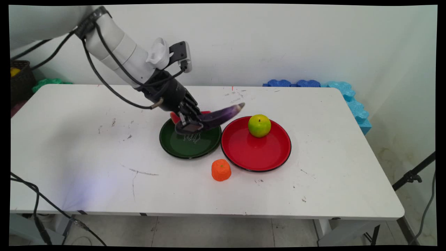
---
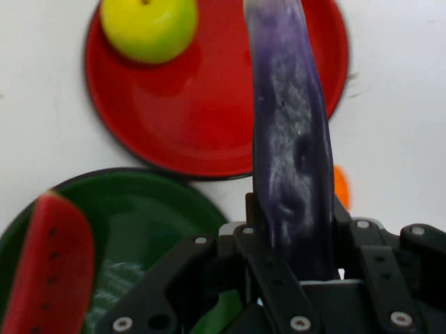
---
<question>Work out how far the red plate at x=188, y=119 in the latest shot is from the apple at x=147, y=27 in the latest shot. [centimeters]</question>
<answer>Around 8.9 centimetres</answer>
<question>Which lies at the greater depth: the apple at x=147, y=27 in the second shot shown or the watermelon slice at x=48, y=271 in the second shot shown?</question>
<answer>The apple</answer>
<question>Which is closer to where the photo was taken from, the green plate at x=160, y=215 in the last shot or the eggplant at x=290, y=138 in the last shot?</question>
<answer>The eggplant</answer>
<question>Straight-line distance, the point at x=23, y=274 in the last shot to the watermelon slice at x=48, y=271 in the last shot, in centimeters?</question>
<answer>Around 1.8 centimetres</answer>
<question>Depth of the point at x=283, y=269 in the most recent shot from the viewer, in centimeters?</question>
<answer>Around 11.5 centimetres</answer>
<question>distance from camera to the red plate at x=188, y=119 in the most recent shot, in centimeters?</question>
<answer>Around 39.7 centimetres</answer>
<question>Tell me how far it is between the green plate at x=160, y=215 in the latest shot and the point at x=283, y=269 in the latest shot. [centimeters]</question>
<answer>Around 26.3 centimetres</answer>
